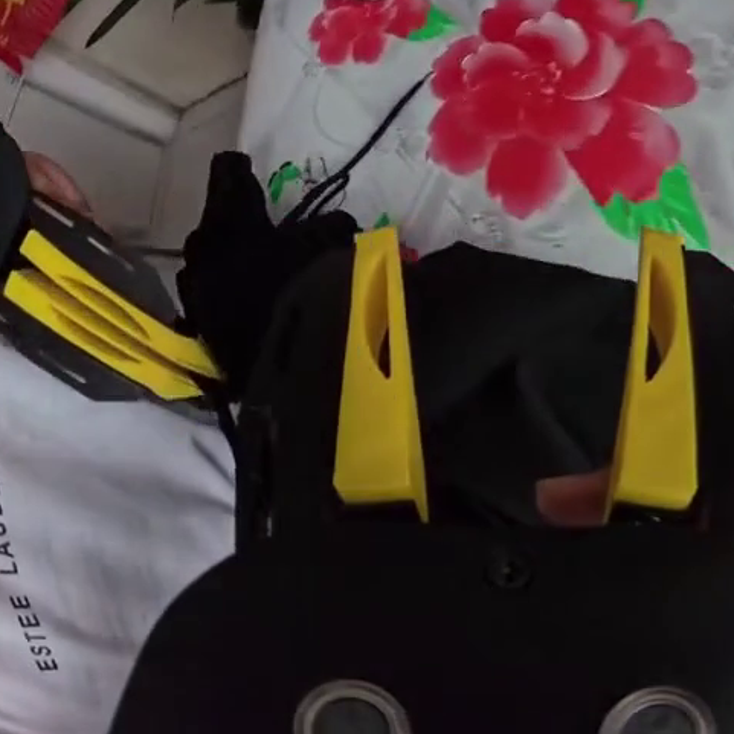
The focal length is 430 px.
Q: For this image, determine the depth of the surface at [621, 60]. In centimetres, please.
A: About 19.0 cm.
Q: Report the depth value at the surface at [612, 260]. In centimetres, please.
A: About 21.0 cm.
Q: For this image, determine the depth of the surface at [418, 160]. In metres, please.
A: About 0.271 m.
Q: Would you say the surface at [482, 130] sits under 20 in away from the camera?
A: Yes.
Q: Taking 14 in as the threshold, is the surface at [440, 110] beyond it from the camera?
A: No.
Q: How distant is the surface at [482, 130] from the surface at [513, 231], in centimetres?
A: About 7.6 cm.
